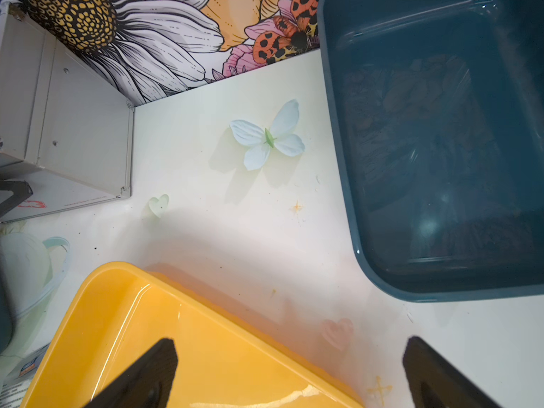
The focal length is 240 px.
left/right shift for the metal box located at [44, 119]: left 26.6 centimeters
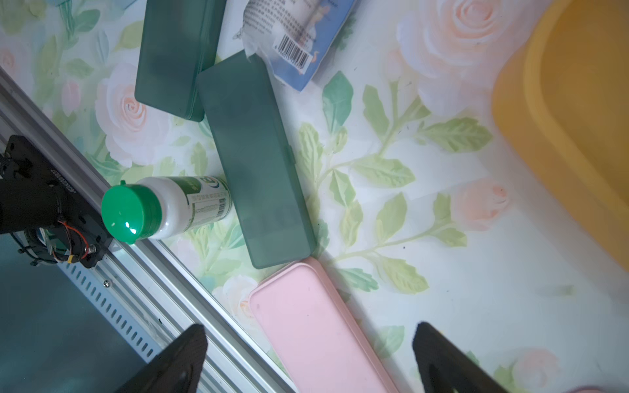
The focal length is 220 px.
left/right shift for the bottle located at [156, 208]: left 11.8 centimeters
